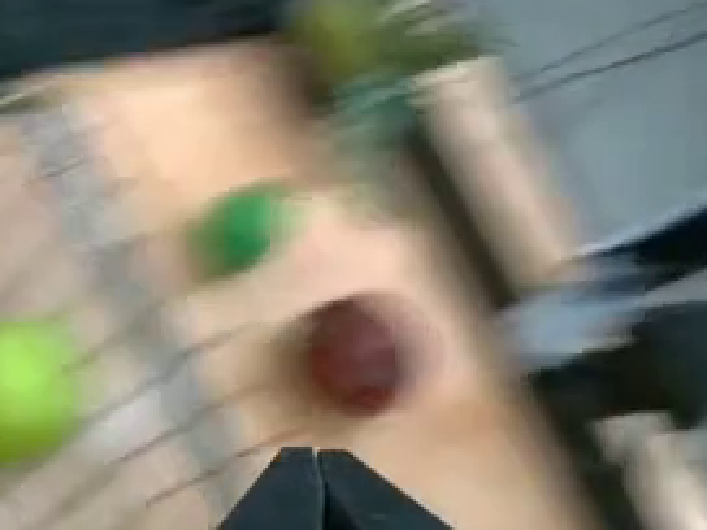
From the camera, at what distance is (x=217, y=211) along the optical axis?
1.795 feet

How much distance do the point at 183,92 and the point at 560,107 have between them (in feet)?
7.060

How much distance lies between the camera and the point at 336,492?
88 millimetres

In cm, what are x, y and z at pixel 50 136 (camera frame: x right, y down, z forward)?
(-18.6, -7.9, 50.3)

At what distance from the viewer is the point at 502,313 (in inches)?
27.63

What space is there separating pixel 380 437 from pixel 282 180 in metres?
0.196

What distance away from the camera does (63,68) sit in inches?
20.81

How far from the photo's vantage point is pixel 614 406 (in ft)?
2.237

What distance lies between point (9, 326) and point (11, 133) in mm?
165

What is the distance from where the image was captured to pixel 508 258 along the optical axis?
28.78 inches

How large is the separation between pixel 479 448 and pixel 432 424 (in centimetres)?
4.7

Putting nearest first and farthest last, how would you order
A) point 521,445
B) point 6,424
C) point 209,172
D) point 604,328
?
point 6,424
point 209,172
point 521,445
point 604,328

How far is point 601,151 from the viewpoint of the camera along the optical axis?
2.621 m

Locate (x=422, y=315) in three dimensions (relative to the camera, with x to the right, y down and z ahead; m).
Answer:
(0.050, 0.040, 0.655)

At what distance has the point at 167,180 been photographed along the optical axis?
1.799 feet

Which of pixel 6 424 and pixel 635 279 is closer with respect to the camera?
pixel 6 424

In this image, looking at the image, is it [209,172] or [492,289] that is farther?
[492,289]

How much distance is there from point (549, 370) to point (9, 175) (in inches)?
17.73

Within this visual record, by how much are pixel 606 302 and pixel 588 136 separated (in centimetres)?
193.7

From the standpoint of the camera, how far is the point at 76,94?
0.529 metres

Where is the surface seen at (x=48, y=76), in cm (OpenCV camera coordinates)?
(-19.2, -11.9, 51.9)

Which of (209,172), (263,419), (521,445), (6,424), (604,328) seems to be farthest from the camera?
(604,328)

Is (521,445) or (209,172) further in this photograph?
(521,445)
